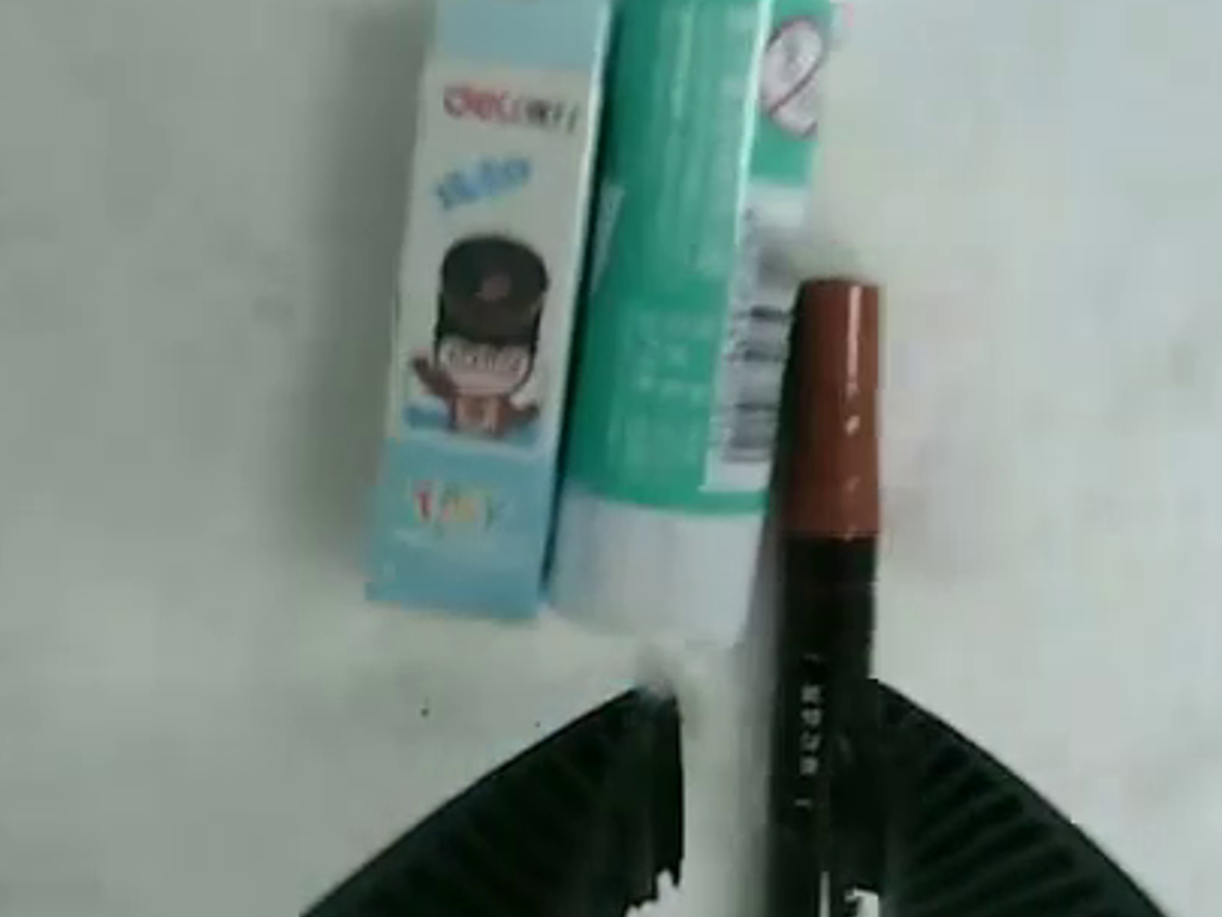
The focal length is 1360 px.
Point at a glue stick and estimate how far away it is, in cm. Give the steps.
Pixel: (722, 37)
Opposite edges: (600, 208), (794, 233)
Size in pixels = sqrt((794 - 600)^2 + (233 - 208)^2) = 196 px
Real size: about 1.8 cm
Distance from the camera = focal length * real size / size in pixels = 1360 * 1.8 / 196 = 12.5 cm
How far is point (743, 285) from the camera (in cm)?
12.3
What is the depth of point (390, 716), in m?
0.148
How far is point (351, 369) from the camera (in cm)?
14.2
